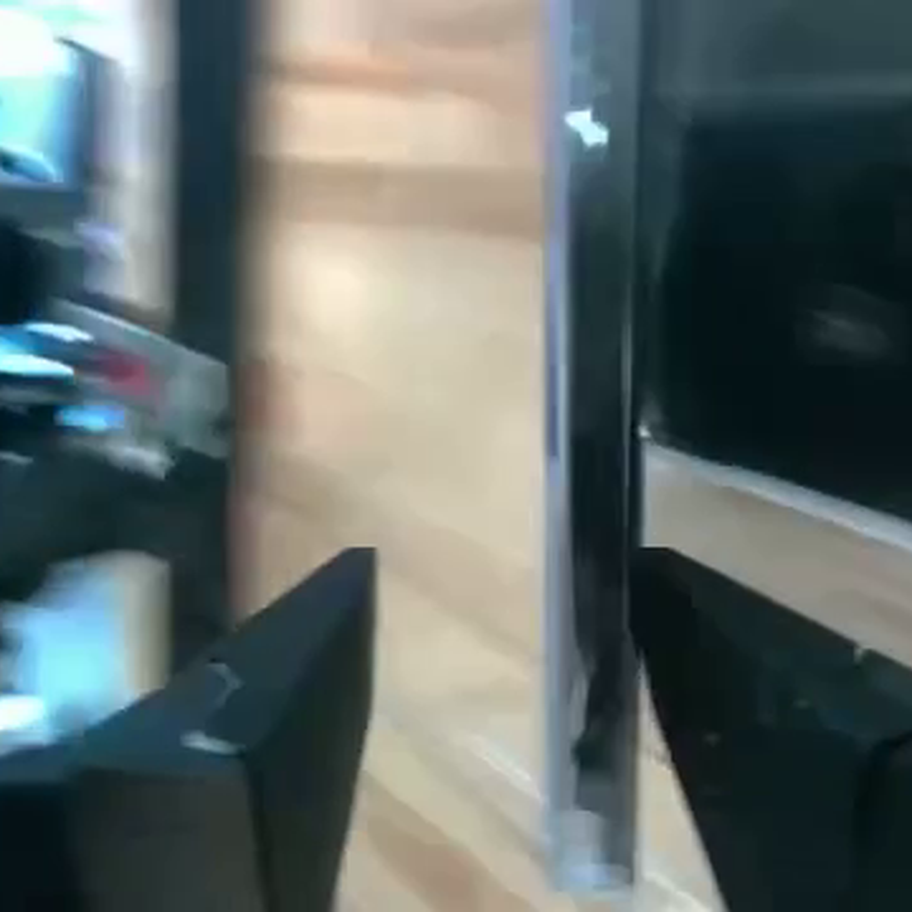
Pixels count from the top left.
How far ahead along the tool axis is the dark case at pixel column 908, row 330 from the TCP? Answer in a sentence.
The forward distance from the fingertips along the tool axis to the dark case at pixel column 908, row 330 is 9.7 centimetres.
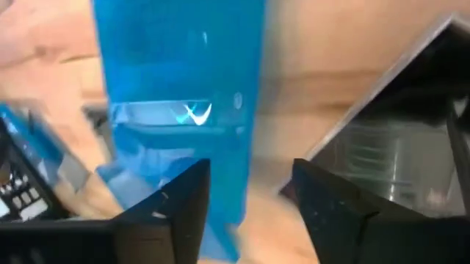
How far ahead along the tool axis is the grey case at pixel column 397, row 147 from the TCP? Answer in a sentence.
The forward distance from the fingertips along the tool axis to the grey case at pixel column 397, row 147 is 1.4 centimetres.
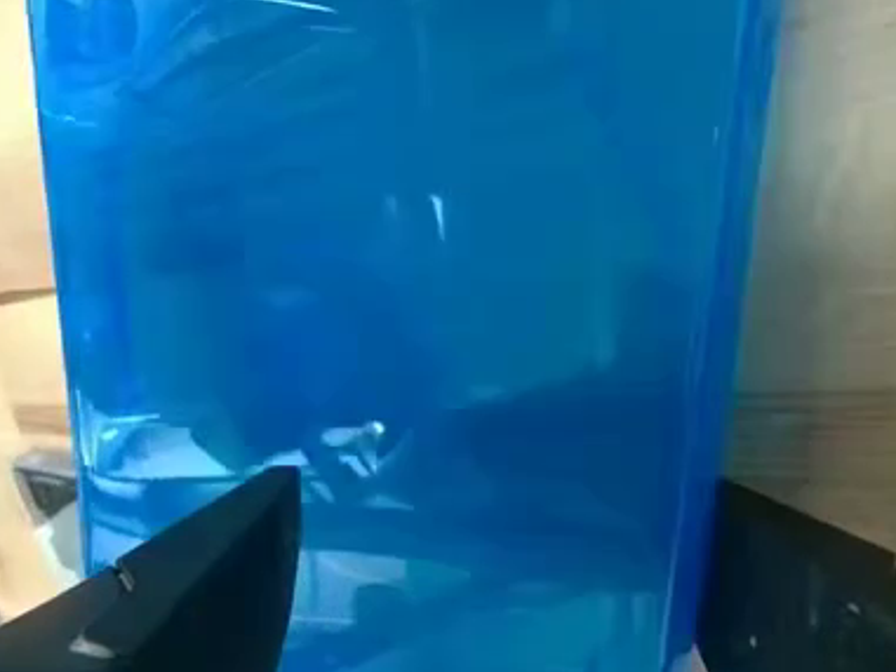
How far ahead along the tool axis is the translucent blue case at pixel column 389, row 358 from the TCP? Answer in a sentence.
The forward distance from the fingertips along the tool axis to the translucent blue case at pixel column 389, row 358 is 2.5 centimetres.
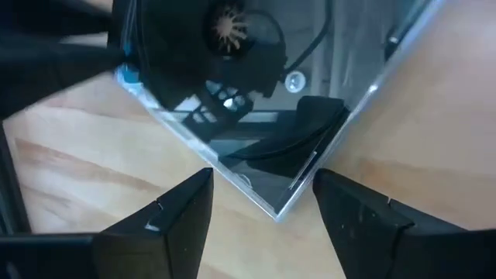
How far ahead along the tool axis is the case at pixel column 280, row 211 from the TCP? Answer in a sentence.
The forward distance from the fingertips along the tool axis to the case at pixel column 280, row 211 is 0.6 centimetres.
